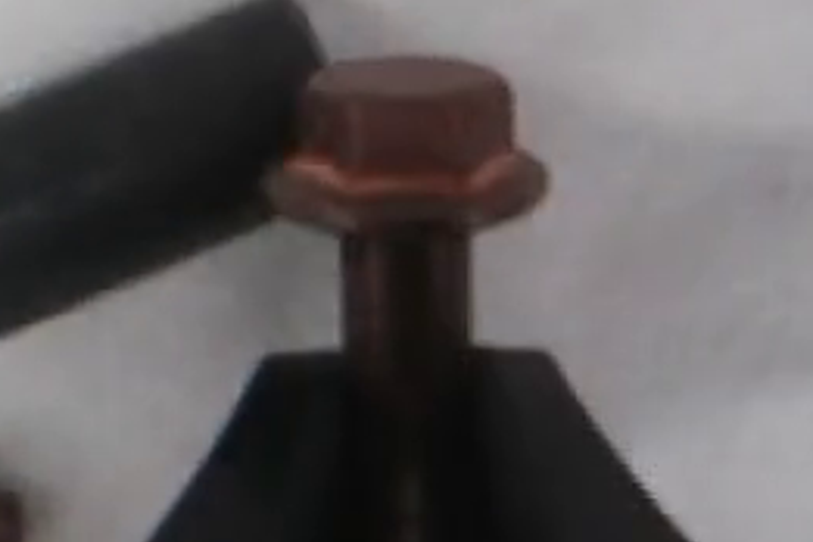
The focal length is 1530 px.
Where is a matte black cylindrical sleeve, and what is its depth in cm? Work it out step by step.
Location: (116, 169)
Endpoints: (93, 67), (176, 258)
Span in pixels = √((176 − 93)² + (258 − 67)²) = 208 px
Actual span ≈ 1.8 cm
Depth = focal length × actual span / span in pixels = 1530 × 1.8 / 208 = 13.2 cm
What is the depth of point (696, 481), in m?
0.143
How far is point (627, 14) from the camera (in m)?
0.141
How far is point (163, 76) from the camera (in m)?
0.126
